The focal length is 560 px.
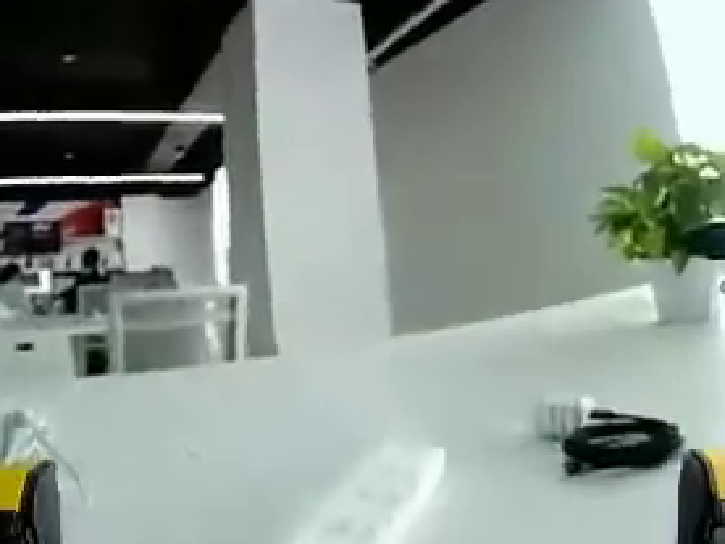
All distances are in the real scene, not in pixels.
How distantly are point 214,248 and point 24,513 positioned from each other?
546.8cm

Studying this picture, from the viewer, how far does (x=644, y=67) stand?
7.178 ft

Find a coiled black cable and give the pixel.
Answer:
(623, 445)

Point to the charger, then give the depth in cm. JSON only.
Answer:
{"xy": [566, 411], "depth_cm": 44.1}

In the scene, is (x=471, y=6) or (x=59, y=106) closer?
(x=471, y=6)

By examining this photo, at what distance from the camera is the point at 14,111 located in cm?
398.7

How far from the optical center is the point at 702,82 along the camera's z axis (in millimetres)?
1969

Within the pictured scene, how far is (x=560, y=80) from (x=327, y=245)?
162.5cm

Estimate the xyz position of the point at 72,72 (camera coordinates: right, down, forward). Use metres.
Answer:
(-2.266, -1.492, 3.682)

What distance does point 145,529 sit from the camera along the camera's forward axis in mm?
324

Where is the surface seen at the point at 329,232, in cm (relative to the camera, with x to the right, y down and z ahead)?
(-19.4, -23.1, 328.2)

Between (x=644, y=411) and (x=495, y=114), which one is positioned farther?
(x=495, y=114)

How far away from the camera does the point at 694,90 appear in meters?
2.014

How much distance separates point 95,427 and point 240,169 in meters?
2.956

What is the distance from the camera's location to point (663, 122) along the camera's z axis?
7.063 ft

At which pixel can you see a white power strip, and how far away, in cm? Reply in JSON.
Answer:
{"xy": [348, 521], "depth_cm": 29.7}

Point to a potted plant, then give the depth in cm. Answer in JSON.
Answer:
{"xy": [673, 203], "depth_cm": 87.2}

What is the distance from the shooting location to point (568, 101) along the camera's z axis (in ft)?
8.521

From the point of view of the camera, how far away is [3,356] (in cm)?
192.1

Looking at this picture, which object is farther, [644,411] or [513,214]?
[513,214]

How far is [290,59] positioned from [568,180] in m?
1.792
